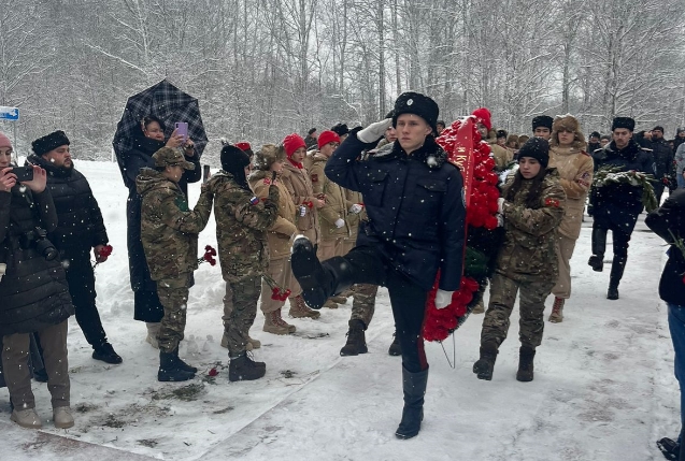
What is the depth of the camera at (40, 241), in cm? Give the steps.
Endpoints: (34, 227), (53, 259)
Real size ≈ 27.4 cm
Apparent size = √((53 - 34)² + (259 - 227)²) = 37 px
Focal length ≈ 570 px
Distance = focal length · real size / apparent size = 570 · 27.4 / 37 = 422.1 cm
